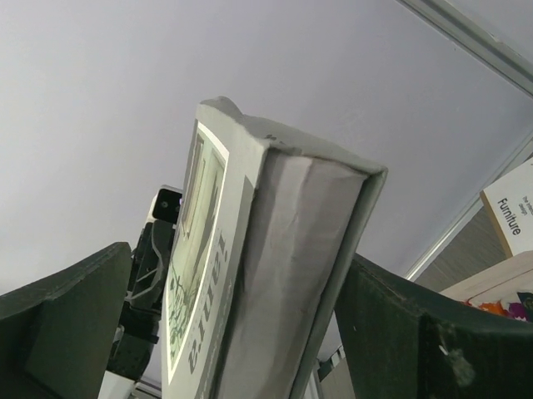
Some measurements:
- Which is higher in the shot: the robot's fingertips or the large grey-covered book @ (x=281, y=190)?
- The large grey-covered book @ (x=281, y=190).
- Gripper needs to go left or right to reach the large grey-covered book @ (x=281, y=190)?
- Right.
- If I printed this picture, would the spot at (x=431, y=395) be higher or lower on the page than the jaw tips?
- Lower.
